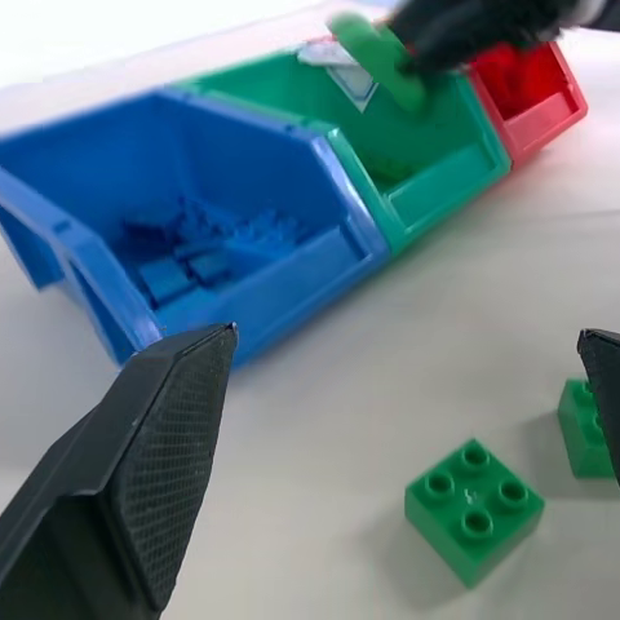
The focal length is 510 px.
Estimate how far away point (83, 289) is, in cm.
19.9
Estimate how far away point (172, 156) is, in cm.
29.9
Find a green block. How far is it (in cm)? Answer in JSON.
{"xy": [472, 509], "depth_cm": 15.8}
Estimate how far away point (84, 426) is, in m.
0.064
